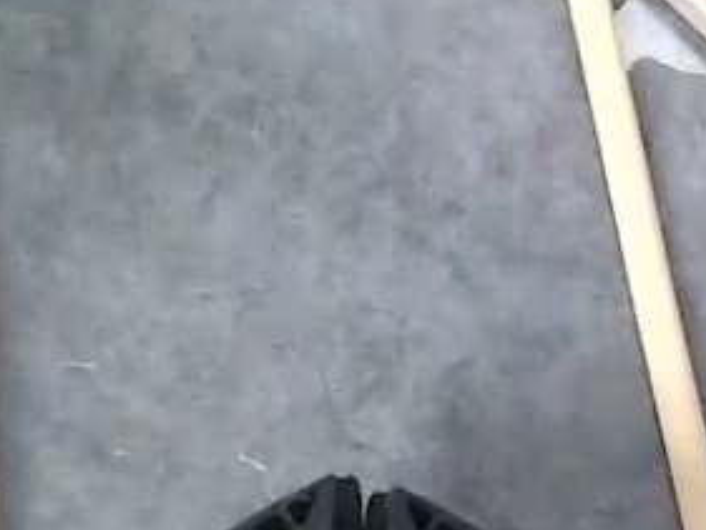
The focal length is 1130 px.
(1) How far is the loose chopstick @ x=649, y=257 from me, looking through this camera? A rough figure will do.
Solution: 15 centimetres.
(2) Estimate how far from the lens pixel x=566, y=470 is. A rough figure will do.
Solution: 15 centimetres.
(3) From the loose chopstick @ x=649, y=257, how far is pixel x=684, y=320? A rough figure will do.
Solution: 1 centimetre.
(4) Work out how far pixel x=154, y=265 is from the camera's viewpoint. A rough figure will do.
Solution: 15 centimetres.
(5) Checking: how far is pixel x=516, y=18 from pixel x=131, y=149? A rough figure will do.
Solution: 5 centimetres.
